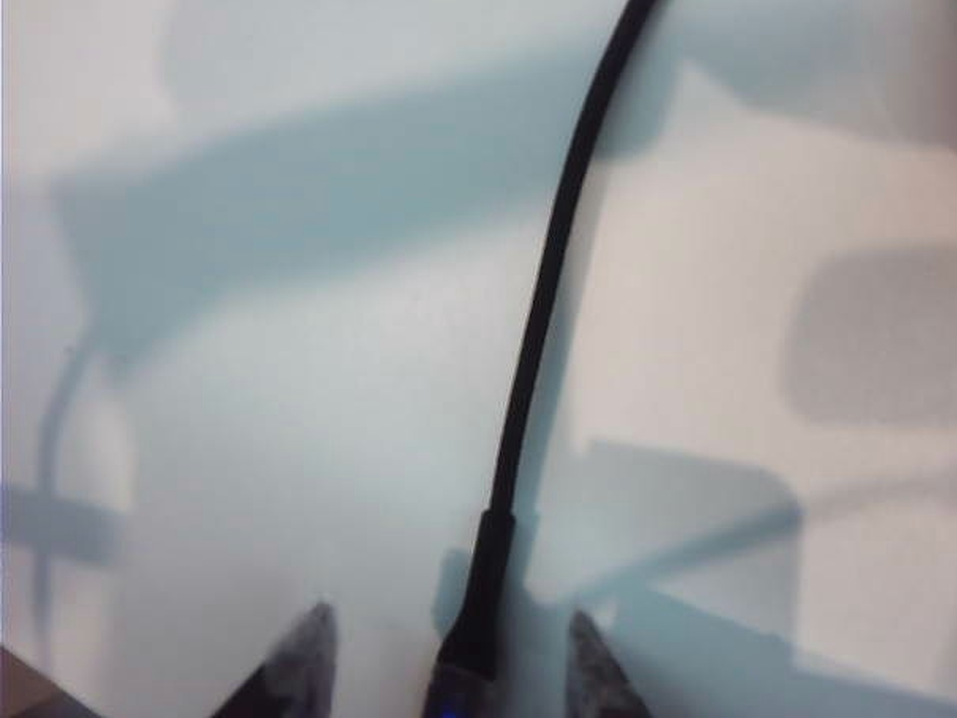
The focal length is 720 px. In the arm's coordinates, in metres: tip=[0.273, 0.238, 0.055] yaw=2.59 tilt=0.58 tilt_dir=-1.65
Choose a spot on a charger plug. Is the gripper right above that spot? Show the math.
Charger plug: at (459, 677)
Where the gripper would land: (498, 562)
Error right in the image ≈ -0.004 m
Error up in the image ≈ -0.018 m
Image right, in the arm's axes = (cos(yaw), sin(yaw)) = (cos(2.59), sin(2.59)) = (-0.852, 0.524)
Image up, in the arm's axes = (-sin(yaw), cos(yaw)) = (-0.524, -0.852)
Move = error right × image right + error up × image up = -0.004 × (-0.852, 0.524) + (-0.018) × (-0.524, -0.852) = (0.013, 0.013) m
Goal = tip + move = (0.273, 0.238) + (0.013, 0.013) = (0.286, 0.251) m
Distance to move = √(0.013² + 0.013²) = 0.018 m
Lined up (within 0.02 m)? 0.018 < 0.02, so yes
